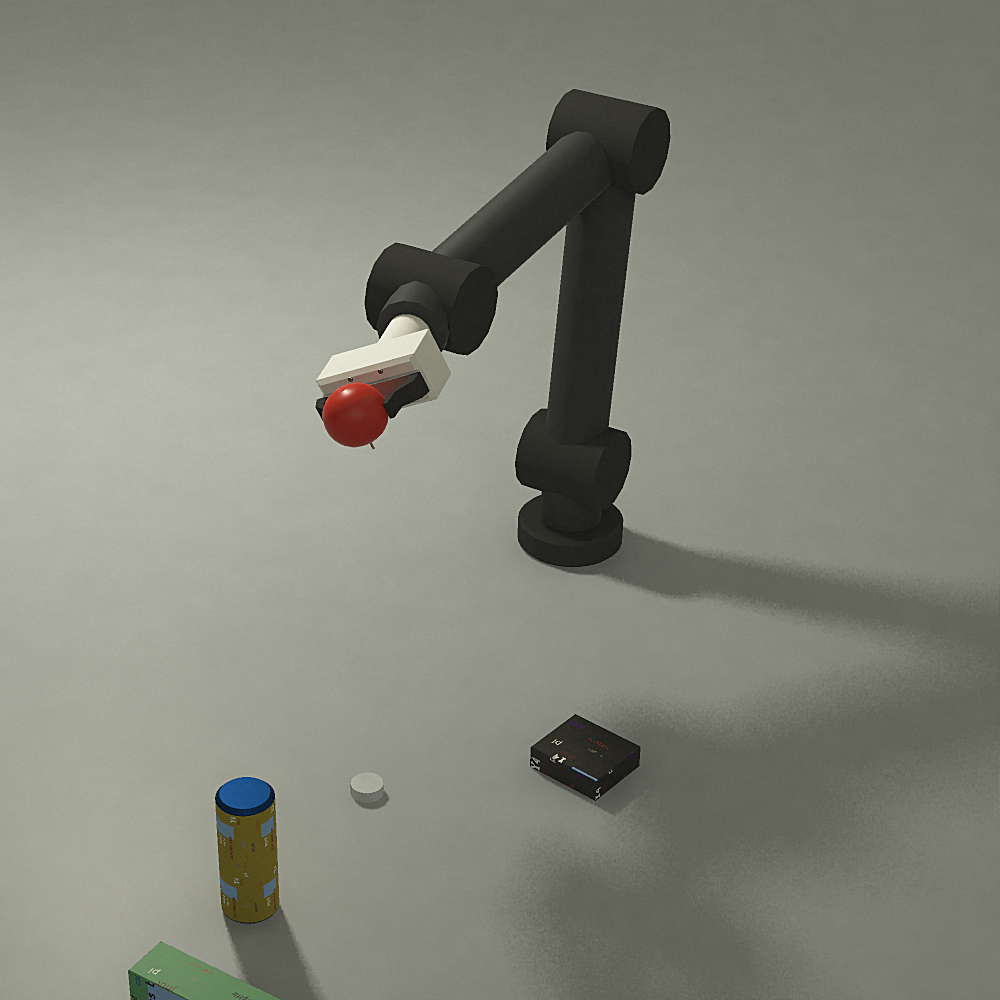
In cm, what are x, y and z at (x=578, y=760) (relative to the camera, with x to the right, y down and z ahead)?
(7.8, 26.0, 207.9)

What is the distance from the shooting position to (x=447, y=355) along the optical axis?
2.892 m

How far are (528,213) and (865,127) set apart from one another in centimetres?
168.1

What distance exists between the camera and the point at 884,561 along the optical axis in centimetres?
246.0

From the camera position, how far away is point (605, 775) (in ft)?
6.770

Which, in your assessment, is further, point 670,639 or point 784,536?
point 784,536

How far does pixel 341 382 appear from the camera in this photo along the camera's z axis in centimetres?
200.9

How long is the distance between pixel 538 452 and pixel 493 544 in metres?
0.143

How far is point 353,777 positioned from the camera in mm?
2070

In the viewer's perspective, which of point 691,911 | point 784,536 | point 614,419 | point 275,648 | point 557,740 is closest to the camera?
point 691,911

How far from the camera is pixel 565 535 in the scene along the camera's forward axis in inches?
95.55

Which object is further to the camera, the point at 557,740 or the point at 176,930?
the point at 557,740

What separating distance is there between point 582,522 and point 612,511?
0.060 m

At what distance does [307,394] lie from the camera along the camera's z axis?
278.4 centimetres

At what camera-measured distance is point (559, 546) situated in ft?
7.928

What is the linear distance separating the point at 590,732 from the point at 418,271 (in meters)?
0.499

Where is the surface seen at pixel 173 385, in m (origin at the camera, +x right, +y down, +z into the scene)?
(-0.438, -0.153, 2.797)

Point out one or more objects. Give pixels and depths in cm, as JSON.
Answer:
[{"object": "box", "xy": [585, 756], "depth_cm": 208.5}]
